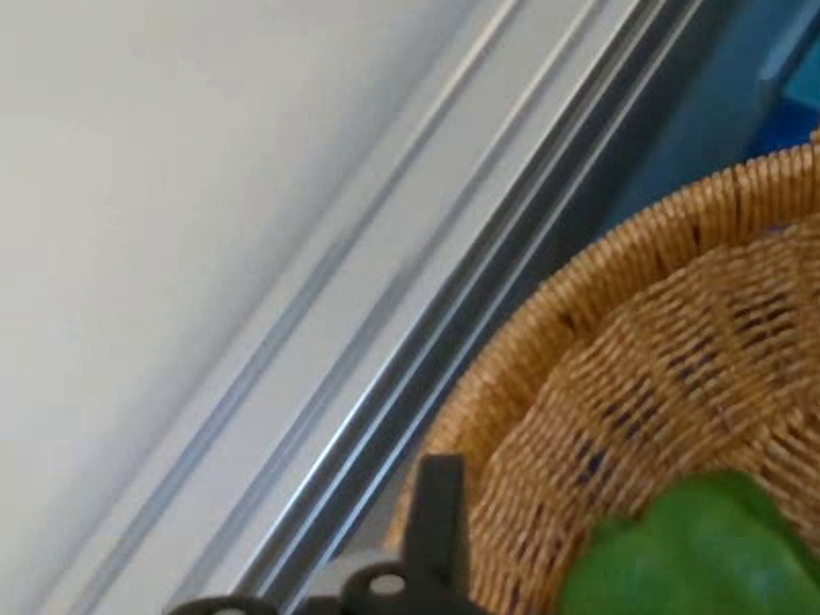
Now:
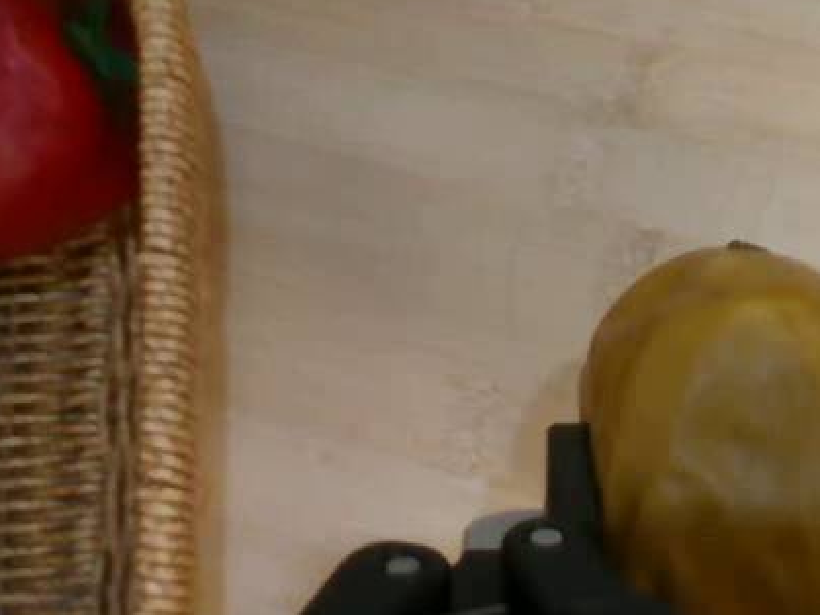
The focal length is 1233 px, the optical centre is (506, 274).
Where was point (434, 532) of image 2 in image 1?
out of view
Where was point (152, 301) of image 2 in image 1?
out of view
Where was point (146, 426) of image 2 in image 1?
out of view
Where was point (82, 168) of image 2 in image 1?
out of view
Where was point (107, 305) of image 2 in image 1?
out of view
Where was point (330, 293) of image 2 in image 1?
out of view
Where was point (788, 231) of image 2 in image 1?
out of view
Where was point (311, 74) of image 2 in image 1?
out of view
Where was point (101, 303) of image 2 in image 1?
out of view
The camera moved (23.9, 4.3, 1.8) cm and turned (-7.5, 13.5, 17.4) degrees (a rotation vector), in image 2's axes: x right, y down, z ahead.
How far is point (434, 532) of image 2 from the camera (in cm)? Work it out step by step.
Same point in image 1: out of view, so can't triangulate
Depth by eye ≈ 29.0 cm
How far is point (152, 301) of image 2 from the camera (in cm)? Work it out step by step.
Same point in image 1: out of view, so can't triangulate
Depth by eye ≈ 23.6 cm
